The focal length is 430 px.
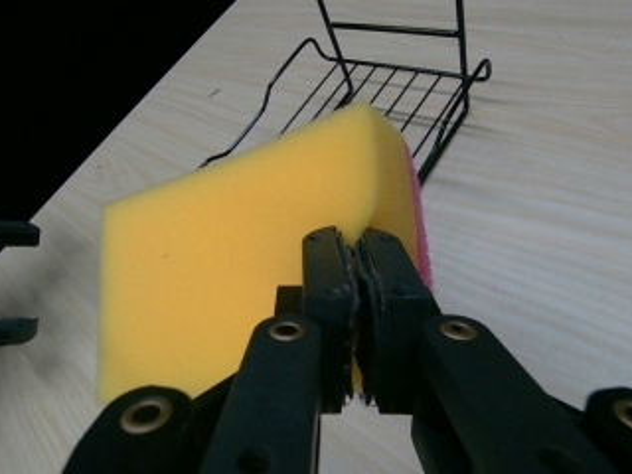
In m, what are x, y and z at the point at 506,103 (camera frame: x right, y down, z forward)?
(0.134, -0.094, 0.303)

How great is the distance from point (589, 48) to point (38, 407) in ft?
1.573

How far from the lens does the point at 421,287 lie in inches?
3.11

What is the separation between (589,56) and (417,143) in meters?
0.129

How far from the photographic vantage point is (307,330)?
72 millimetres

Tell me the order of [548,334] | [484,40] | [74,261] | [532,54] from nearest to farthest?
[548,334], [532,54], [484,40], [74,261]

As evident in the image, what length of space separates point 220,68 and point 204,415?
0.480m

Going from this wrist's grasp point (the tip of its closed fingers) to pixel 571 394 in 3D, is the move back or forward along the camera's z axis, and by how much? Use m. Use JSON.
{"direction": "forward", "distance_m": 0.087}

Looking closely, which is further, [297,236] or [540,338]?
[540,338]

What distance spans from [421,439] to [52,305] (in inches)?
15.65

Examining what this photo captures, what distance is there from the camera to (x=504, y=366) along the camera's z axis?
0.063m

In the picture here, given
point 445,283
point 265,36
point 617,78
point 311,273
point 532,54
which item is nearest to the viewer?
point 311,273

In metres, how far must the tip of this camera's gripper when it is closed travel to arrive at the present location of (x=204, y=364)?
0.056

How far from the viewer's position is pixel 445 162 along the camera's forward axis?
11.67 inches

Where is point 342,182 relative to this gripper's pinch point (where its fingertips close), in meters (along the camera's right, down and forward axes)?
(0.001, -0.022, 0.013)

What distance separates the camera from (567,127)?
275mm

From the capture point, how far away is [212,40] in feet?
1.728

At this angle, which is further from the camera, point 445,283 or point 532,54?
point 532,54

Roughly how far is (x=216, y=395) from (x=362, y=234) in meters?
0.055

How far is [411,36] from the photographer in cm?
38.2

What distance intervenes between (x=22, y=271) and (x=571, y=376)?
469 mm

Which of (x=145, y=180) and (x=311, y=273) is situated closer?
(x=311, y=273)

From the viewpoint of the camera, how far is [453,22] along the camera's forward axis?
371 mm

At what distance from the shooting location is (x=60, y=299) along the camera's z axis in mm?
377

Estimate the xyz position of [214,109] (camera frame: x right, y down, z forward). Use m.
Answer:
(-0.105, -0.131, 0.440)

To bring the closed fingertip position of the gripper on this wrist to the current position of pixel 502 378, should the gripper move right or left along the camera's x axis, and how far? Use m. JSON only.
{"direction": "right", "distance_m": 0.019}

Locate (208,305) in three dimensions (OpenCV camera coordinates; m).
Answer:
(-0.035, 0.022, 0.140)
